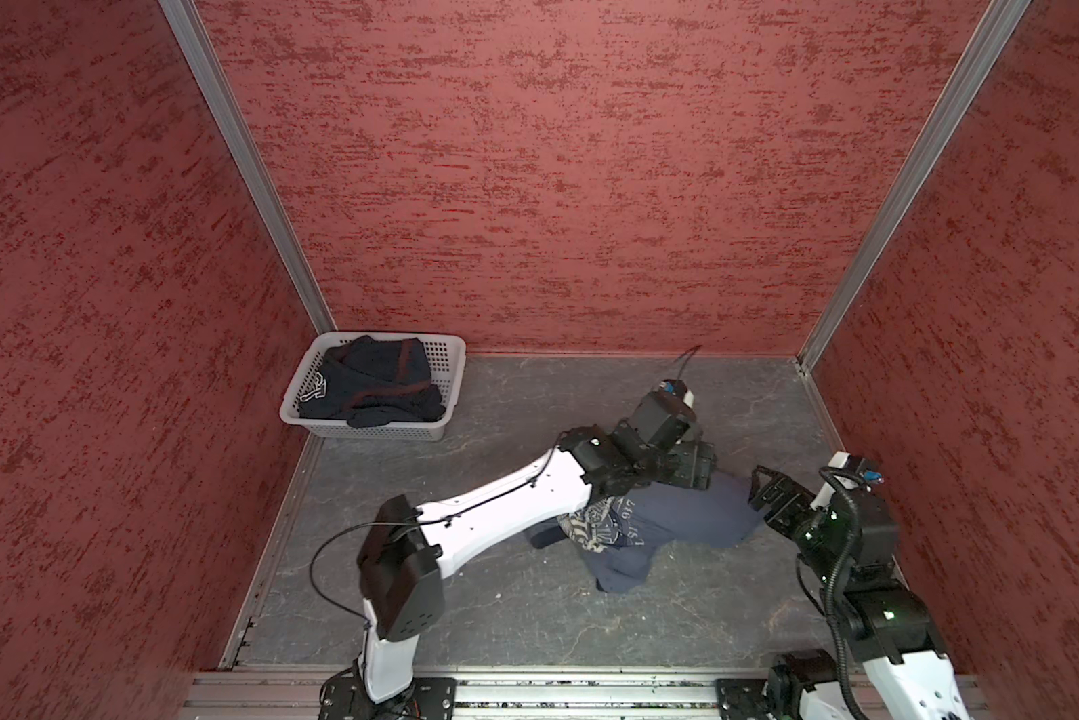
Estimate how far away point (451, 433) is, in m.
1.089
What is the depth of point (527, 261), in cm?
105.4
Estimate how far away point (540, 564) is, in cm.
90.0
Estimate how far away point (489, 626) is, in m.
0.831
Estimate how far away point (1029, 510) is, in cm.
69.7
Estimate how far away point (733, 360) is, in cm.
124.2
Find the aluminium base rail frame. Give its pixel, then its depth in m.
(658, 708), 0.768 m
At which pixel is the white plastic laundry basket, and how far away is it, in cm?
(366, 384), 107.0 cm
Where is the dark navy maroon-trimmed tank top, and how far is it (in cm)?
(366, 382), 107.5 cm
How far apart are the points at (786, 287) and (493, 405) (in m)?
0.722
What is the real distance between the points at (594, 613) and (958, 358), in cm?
74.9
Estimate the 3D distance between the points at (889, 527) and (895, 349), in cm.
60.4
